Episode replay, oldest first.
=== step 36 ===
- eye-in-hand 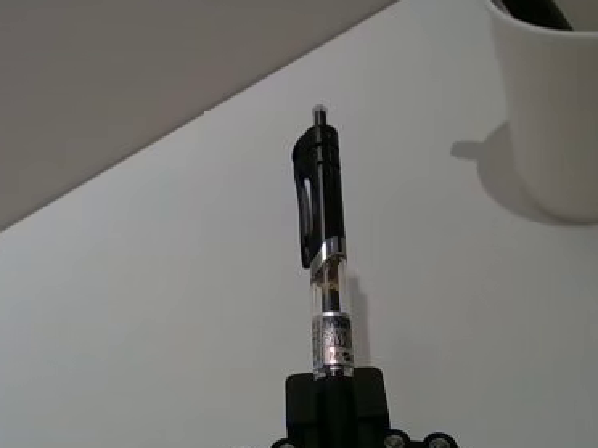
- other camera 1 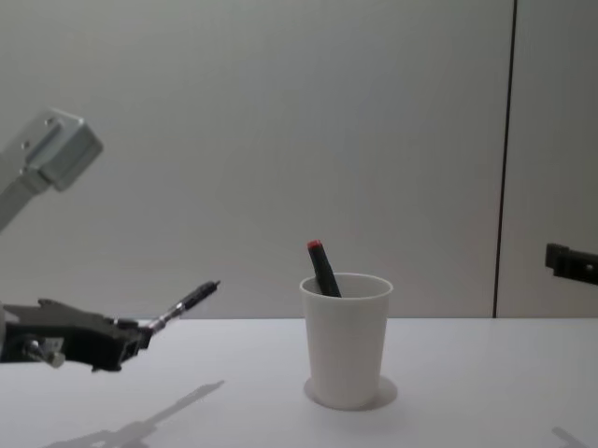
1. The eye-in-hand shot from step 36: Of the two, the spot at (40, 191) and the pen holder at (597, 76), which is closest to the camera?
The pen holder at (597, 76).
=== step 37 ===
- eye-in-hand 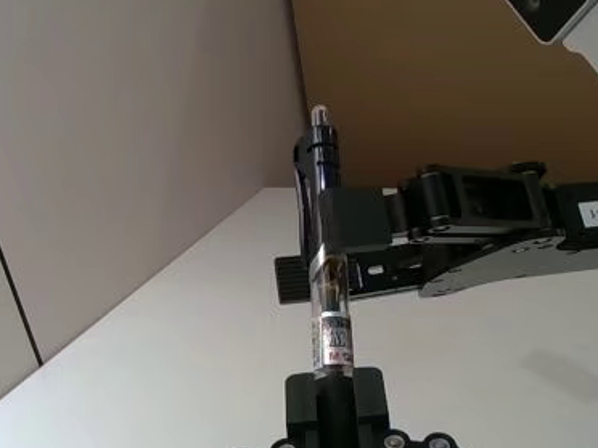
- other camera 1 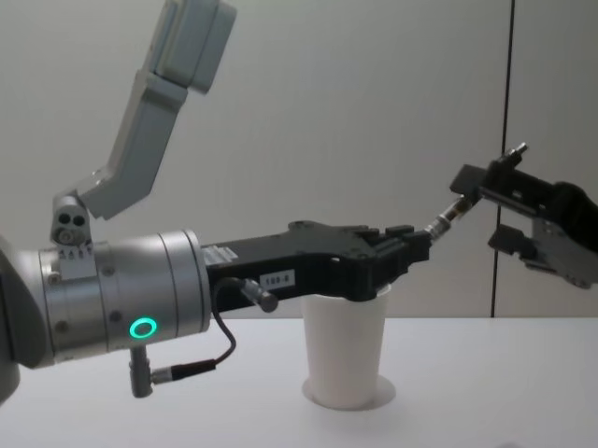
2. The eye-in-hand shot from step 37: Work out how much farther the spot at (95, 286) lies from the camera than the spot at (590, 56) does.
0.36 meters.
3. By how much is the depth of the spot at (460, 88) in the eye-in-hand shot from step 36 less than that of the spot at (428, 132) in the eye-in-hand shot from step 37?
0.50 meters.
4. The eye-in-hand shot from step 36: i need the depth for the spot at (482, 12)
0.45 meters.
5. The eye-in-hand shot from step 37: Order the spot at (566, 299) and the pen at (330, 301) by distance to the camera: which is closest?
The pen at (330, 301).
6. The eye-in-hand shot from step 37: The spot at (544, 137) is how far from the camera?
0.83 meters.
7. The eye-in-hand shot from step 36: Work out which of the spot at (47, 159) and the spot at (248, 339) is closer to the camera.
The spot at (248, 339).
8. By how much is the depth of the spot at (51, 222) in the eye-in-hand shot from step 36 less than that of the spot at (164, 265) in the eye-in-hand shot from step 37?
0.35 meters.
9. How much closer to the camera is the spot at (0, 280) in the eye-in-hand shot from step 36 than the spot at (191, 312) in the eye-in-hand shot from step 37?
0.27 meters.
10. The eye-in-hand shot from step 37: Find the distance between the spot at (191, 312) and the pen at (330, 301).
0.48 meters.
